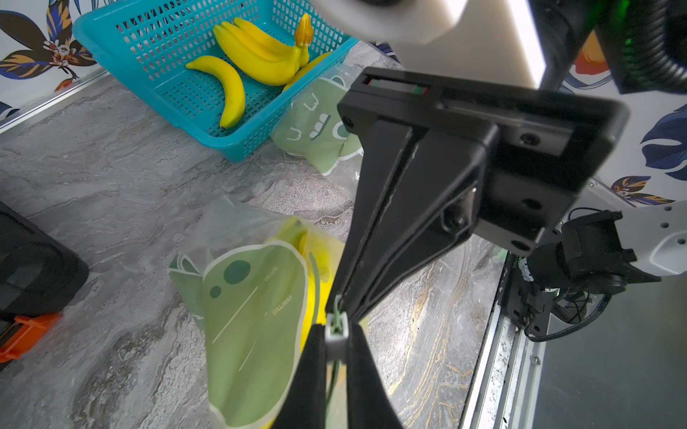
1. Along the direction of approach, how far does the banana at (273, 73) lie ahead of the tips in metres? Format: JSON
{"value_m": 0.405}
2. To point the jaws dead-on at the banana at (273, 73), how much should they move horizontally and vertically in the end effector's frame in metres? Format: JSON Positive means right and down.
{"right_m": -0.113, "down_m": -0.087}
